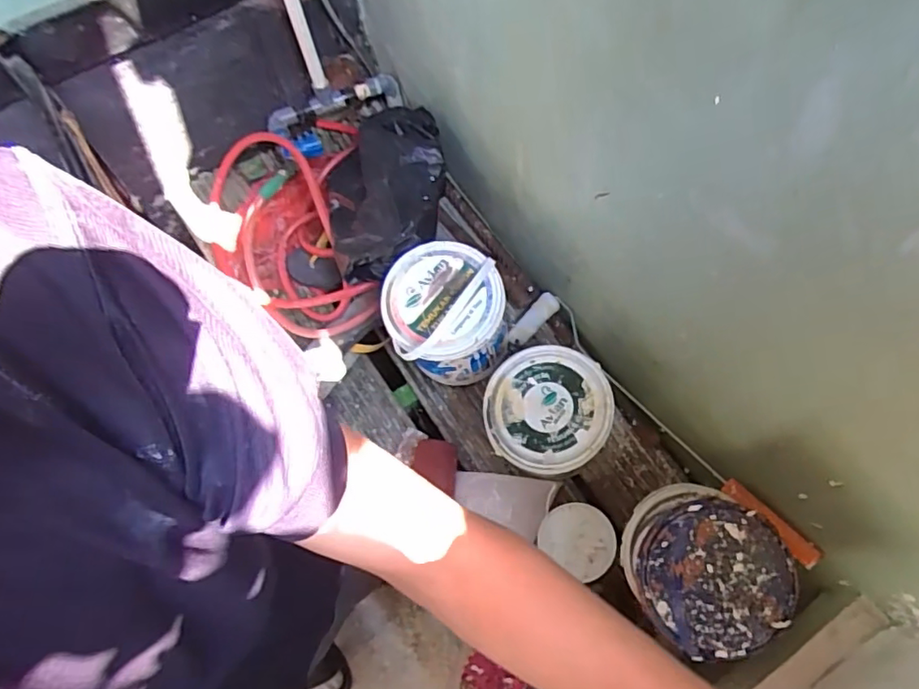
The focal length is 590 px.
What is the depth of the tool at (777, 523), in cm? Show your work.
Opposite edges: (726, 480), (818, 564)
Physical size parallel to the image plane ~ 16.5 cm
Size in the image = sqrt((818 - 726)**2 + (564 - 480)**2) = 125 px
Depth = focal length * physical size / size in the image = 590 * 16.5 / 125 = 77.9 cm
